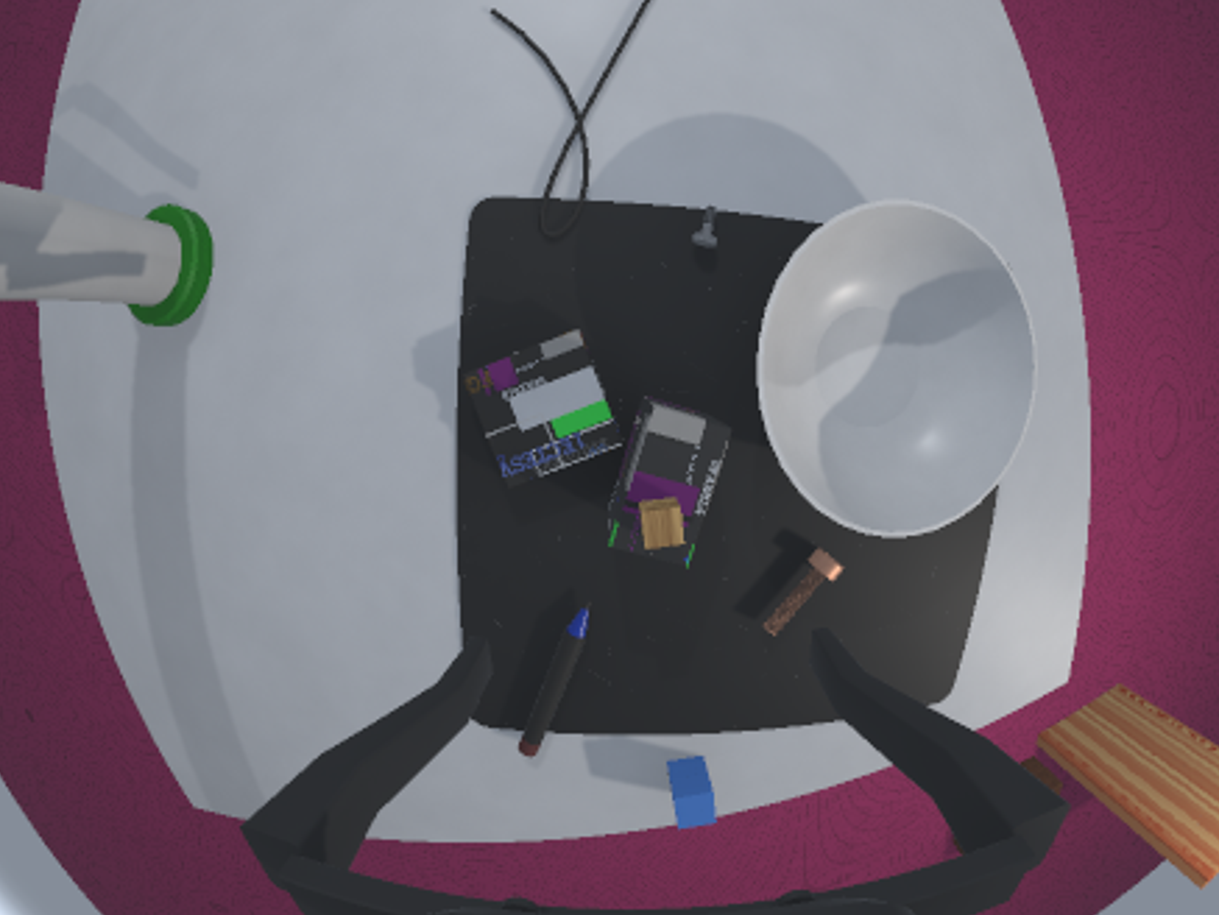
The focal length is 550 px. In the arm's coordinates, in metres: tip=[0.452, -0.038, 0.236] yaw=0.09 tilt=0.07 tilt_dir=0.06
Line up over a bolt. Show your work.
Bolt: pixel (804, 590)
Spot straight below the gripper: (626, 516)
Error right in the image ≈ 0.116 m
Error up in the image ≈ -0.075 m
Image right, in the arm's axes = (cos(yaw), sin(yaw)) = (cos(0.09), sin(0.09)) = (0.996, 0.090)
Image up, in the arm's axes = (-sin(yaw), cos(yaw)) = (-0.090, 0.996)
Move = error right * image right + error up * image up = 0.116 * (0.996, 0.090) + (-0.075) * (-0.090, 0.996) = (0.122, -0.064) m
Target = tip + move = (0.452, -0.038) + (0.122, -0.064) = (0.574, -0.102) m
Distance to move = sqrt(0.122^2 + (-0.064)^2) = 0.138 m
Lined up before the move (within 0.02 m)? 0.138 >= 0.02, so no
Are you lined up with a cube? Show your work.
Cube: pixel (662, 523)
Spot straight below the gripper: (626, 516)
Error right in the image ≈ 0.015 m
Error up in the image ≈ 0.002 m
Image right, in the arm's axes = (cos(yaw), sin(yaw)) = (cos(0.09), sin(0.09)) = (0.996, 0.090)
Image up, in the arm's axes = (-sin(yaw), cos(yaw)) = (-0.090, 0.996)
Move = error right * image right + error up * image up = 0.015 * (0.996, 0.090) + 0.002 * (-0.090, 0.996) = (0.015, 0.003) m
Target = tip + move = (0.452, -0.038) + (0.015, 0.003) = (0.467, -0.035) m
Distance to move = sqrt(0.015^2 + 0.003^2) = 0.015 m
Lined up (within 0.02 m)? 0.015 < 0.02, so yes
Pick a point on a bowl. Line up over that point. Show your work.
Bowl: pixel (896, 369)
Spot straight below the gripper: (626, 516)
Error right in the image ≈ 0.184 m
Error up in the image ≈ 0.068 m
Image right, in the arm's axes = (cos(yaw), sin(yaw)) = (cos(0.09), sin(0.09)) = (0.996, 0.090)
Image up, in the arm's axes = (-sin(yaw), cos(yaw)) = (-0.090, 0.996)
Move = error right * image right + error up * image up = 0.184 * (0.996, 0.090) + 0.068 * (-0.090, 0.996) = (0.177, 0.084) m
Target = tip + move = (0.452, -0.038) + (0.177, 0.084) = (0.629, 0.046) m
Distance to move = sqrt(0.177^2 + 0.084^2) = 0.196 m
Lined up before the move (within 0.02 m)? 0.196 >= 0.02, so no
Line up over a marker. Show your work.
Marker: pixel (553, 684)
Spot straight below the gripper: (626, 516)
Error right in the image ≈ -0.051 m
Error up in the image ≈ -0.134 m
Image right, in the arm's axes = (cos(yaw), sin(yaw)) = (cos(0.09), sin(0.09)) = (0.996, 0.090)
Image up, in the arm's axes = (-sin(yaw), cos(yaw)) = (-0.090, 0.996)
Move = error right * image right + error up * image up = -0.051 * (0.996, 0.090) + (-0.134) * (-0.090, 0.996) = (-0.039, -0.138) m
Target = tip + move = (0.452, -0.038) + (-0.039, -0.138) = (0.413, -0.176) m
Distance to move = sqrt((-0.039)^2 + (-0.138)^2) = 0.143 m
Lined up before the move (within 0.02 m)? 0.143 >= 0.02, so no
